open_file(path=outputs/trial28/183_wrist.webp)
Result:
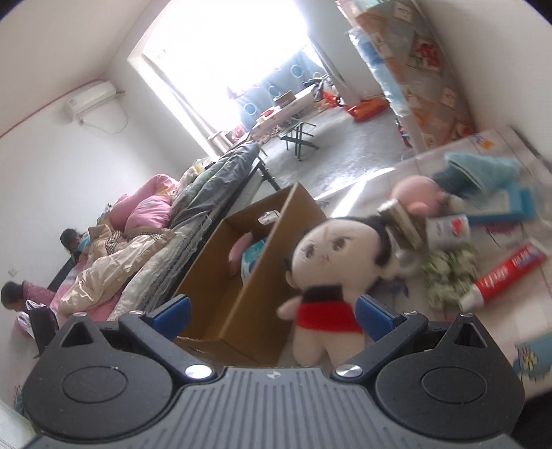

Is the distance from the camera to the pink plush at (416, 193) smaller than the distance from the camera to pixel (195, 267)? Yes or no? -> yes
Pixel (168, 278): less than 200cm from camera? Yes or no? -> yes
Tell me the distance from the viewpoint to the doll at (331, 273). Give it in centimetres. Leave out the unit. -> 31.2
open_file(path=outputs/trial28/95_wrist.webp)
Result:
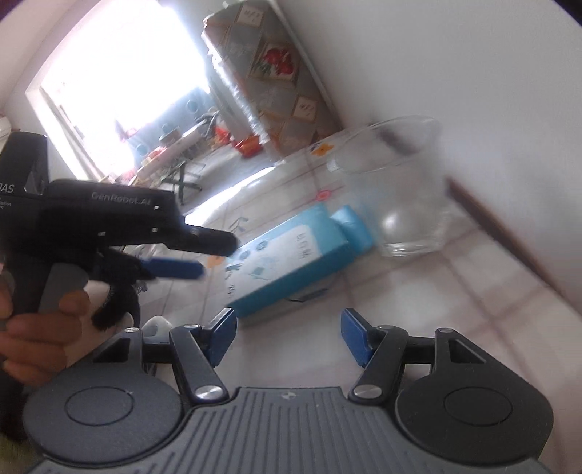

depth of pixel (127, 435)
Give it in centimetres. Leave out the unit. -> 3.8
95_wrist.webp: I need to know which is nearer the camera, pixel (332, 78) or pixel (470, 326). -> pixel (470, 326)
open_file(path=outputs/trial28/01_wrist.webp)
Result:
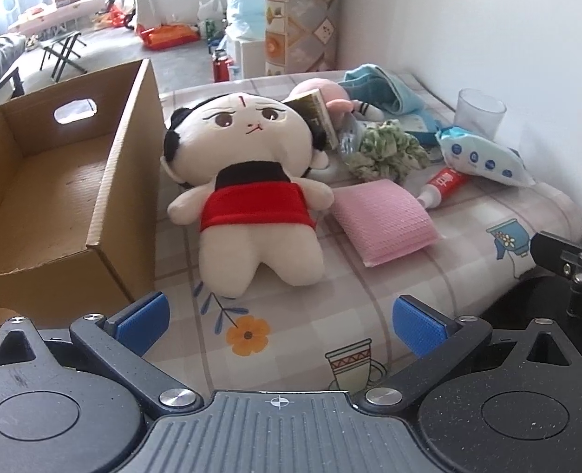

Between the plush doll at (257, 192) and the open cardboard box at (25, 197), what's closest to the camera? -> plush doll
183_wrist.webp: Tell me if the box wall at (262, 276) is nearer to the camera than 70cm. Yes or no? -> yes
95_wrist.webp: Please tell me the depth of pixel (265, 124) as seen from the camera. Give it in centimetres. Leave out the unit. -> 67.8
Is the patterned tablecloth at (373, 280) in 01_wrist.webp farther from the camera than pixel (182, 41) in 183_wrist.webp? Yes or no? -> no
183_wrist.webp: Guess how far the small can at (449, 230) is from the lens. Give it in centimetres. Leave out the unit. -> 27.8
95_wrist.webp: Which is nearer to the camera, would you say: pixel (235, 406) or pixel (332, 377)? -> pixel (235, 406)
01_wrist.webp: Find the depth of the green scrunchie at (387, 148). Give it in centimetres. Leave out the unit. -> 36.2
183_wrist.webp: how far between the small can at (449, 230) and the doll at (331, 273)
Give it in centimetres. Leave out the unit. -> 16.6
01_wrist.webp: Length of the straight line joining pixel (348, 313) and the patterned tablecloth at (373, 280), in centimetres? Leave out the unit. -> 4.0
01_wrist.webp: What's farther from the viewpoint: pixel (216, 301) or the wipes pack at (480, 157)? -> wipes pack at (480, 157)
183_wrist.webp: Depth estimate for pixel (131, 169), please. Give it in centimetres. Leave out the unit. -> 284.0
